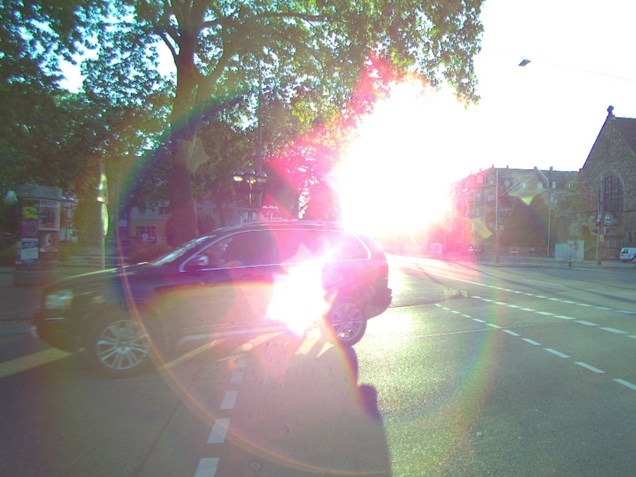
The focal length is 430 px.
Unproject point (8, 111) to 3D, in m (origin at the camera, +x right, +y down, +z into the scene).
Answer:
(-10.80, -4.25, 15.62)

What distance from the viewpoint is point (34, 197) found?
498 inches

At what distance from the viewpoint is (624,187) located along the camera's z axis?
189 ft

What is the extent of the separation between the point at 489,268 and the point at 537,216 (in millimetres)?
54461

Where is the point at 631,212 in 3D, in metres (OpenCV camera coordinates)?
(43.19, -3.48, 56.17)

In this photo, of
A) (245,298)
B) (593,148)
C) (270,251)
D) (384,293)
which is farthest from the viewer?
(593,148)

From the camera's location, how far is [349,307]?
6.10m

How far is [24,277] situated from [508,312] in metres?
12.9

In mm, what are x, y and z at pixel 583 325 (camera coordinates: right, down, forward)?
(4997, 1567, 7732)

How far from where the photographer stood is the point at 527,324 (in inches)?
306

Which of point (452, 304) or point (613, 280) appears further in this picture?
point (613, 280)

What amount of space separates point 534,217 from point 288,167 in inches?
1843

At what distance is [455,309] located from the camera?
9.87m

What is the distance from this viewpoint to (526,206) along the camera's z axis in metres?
72.6

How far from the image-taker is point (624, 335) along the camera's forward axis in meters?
6.80

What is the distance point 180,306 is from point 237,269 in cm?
81

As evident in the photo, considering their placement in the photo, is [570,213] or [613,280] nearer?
[613,280]

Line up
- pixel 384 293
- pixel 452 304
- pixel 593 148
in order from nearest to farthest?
pixel 384 293, pixel 452 304, pixel 593 148

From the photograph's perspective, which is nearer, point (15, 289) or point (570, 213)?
point (15, 289)

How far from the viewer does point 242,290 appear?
17.6 feet

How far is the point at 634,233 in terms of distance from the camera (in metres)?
55.7

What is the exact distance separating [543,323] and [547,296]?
5.17 m

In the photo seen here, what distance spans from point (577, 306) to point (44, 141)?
65.2 ft
